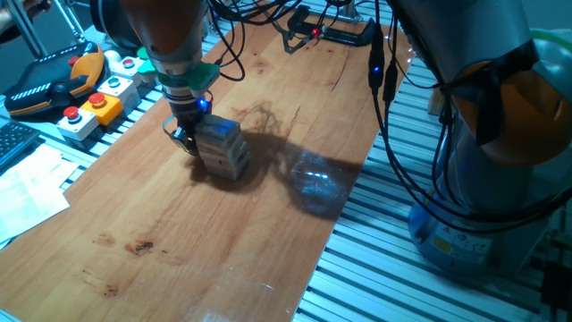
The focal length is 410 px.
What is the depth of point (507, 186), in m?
0.653
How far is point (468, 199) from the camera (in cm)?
66.8
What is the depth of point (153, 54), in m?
0.742
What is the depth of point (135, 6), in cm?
66.2
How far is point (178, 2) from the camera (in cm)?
66.7
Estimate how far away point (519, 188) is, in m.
0.652
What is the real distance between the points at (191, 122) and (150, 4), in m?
0.301
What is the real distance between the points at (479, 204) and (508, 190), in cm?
4.9
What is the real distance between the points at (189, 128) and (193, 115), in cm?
4.3
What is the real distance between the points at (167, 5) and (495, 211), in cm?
61.9
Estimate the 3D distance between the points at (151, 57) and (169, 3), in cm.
13.3
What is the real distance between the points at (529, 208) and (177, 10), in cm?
66.2
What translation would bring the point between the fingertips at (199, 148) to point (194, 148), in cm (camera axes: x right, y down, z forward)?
-0.5, 0.1, -3.5
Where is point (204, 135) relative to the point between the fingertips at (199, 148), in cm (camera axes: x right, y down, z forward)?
1.4, -3.1, -1.7
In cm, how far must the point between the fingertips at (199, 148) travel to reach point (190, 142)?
5.9
